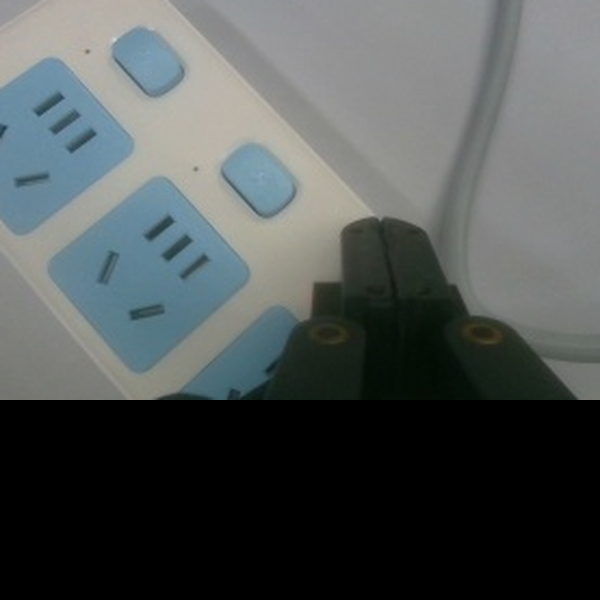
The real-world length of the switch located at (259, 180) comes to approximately 1.9 cm.
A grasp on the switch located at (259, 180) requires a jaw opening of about 1.3 cm.
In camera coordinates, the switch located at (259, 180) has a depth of 11.5 cm.
